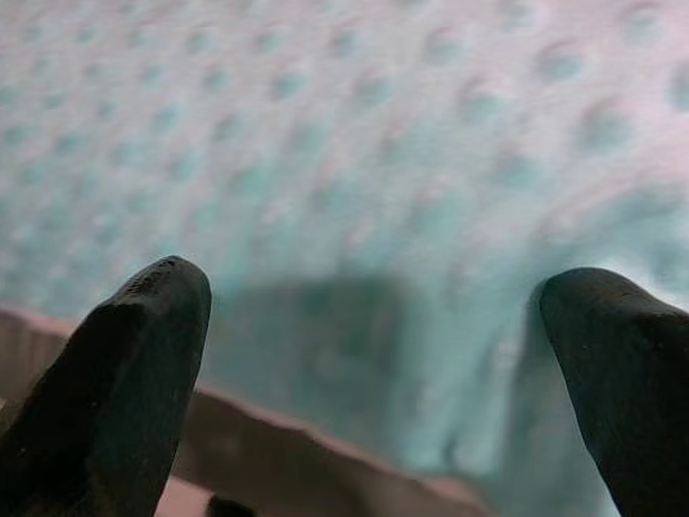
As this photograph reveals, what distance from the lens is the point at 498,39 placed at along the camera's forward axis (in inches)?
4.86

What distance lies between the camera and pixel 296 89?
13.9 cm

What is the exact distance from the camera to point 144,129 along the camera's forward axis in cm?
15.2

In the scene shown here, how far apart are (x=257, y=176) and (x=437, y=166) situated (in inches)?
1.86

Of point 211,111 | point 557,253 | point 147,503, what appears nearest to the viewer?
point 147,503

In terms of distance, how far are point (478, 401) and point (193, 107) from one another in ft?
0.362

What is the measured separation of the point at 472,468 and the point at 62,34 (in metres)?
0.193

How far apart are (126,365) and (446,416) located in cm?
7.1

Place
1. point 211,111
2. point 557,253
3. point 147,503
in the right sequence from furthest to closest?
point 211,111, point 557,253, point 147,503

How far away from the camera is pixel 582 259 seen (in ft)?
0.346

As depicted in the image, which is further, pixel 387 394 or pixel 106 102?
pixel 106 102

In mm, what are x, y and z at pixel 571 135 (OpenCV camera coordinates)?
(48, -26, 110)

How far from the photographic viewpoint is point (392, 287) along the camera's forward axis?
11.7 centimetres

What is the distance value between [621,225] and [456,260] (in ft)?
0.108

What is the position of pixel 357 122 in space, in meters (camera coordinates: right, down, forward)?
(0.003, -0.034, 0.129)

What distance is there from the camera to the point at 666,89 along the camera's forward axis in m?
0.108

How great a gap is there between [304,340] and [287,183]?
40mm

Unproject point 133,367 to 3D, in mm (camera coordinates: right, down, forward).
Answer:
(-27, 14, 66)

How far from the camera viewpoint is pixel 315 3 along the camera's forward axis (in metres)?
0.147

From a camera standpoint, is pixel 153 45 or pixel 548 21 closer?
pixel 548 21

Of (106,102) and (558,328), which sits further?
(106,102)

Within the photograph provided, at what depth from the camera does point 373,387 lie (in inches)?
4.68

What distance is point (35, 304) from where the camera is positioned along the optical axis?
16.0 cm
